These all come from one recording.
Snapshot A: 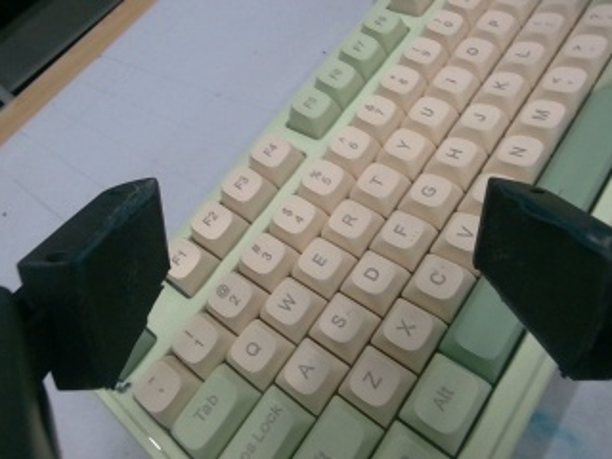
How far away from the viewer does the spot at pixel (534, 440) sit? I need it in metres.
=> I'd say 0.128 meters.
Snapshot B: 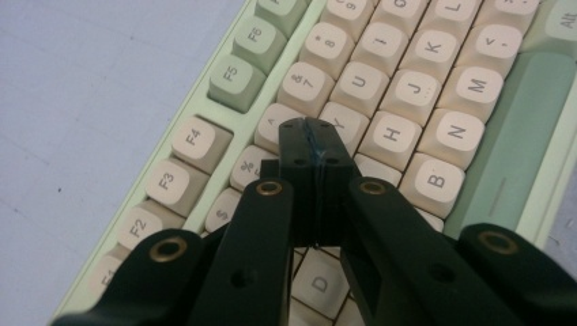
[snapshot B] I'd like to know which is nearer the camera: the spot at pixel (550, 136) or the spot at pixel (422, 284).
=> The spot at pixel (422, 284) is closer.
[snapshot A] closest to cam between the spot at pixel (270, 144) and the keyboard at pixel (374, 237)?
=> The keyboard at pixel (374, 237), I think.
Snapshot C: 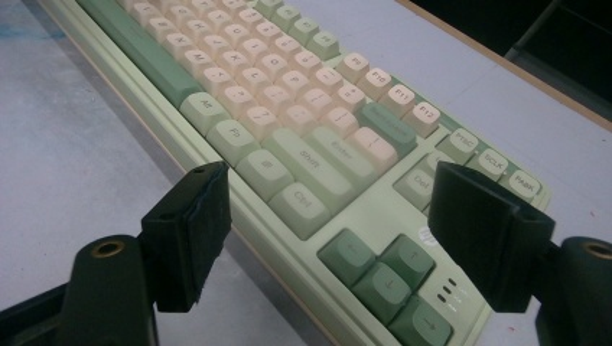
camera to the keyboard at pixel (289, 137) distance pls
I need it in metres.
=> It's about 0.155 meters away.
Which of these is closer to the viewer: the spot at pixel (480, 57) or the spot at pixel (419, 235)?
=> The spot at pixel (419, 235).
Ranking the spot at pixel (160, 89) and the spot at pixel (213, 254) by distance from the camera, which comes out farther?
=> The spot at pixel (160, 89) is deeper.
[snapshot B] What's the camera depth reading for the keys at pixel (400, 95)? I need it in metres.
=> 0.106 meters.
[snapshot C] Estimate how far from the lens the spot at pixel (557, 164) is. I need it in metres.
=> Roughly 0.265 meters.
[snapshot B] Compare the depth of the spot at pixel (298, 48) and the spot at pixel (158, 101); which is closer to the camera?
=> The spot at pixel (298, 48), by the look of it.
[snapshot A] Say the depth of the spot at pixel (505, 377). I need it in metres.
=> Roughly 0.121 meters from the viewpoint.
